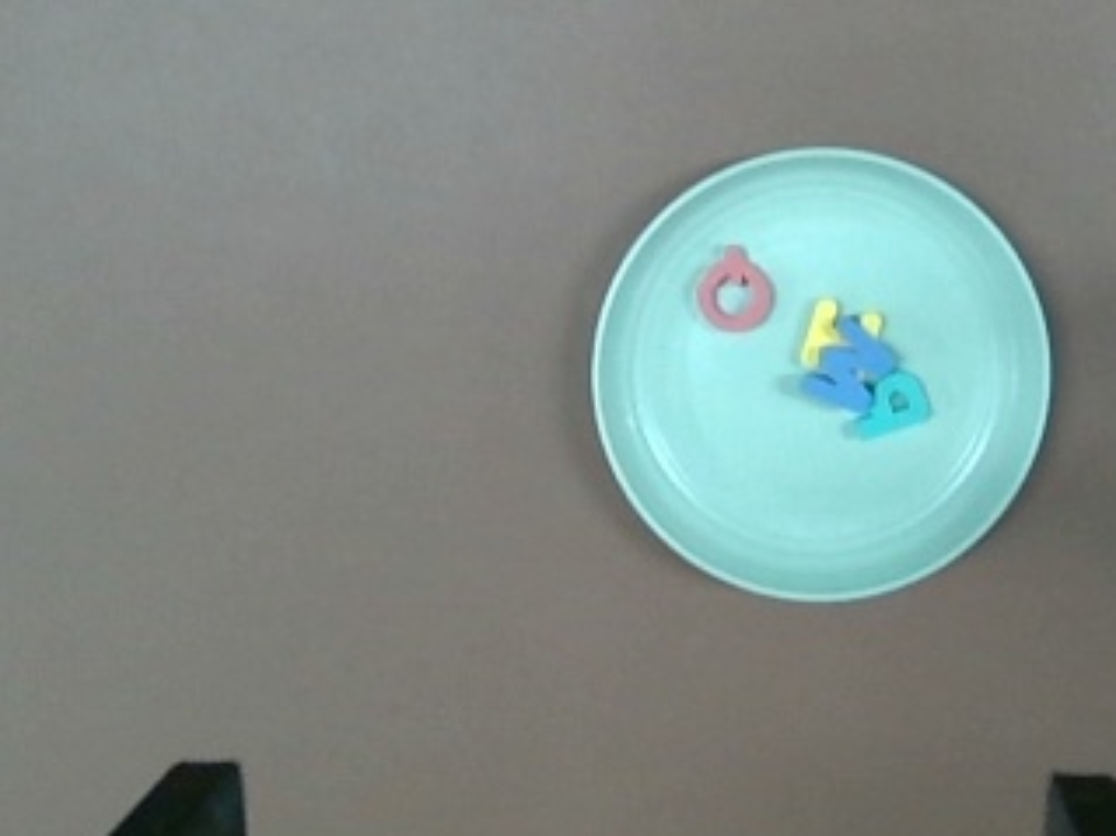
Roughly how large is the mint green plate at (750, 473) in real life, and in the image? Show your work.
Actual size ≈ 19.9 cm
Opposite edges: (592, 376), (1047, 376)
Size in the image = 1047 - 592 = 455 px
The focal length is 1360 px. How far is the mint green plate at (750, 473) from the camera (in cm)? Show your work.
Distance from the camera = focal length * actual size / size in the image = 1360 * 19.9 / 455 = 59.5 cm
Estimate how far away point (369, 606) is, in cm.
62.7
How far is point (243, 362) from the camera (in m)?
0.612
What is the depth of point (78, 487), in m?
0.618
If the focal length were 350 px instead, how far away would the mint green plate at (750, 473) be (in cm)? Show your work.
Distance from the camera = focal length * actual size / size in the image = 350 * 19.9 / 455 = 15.3 cm
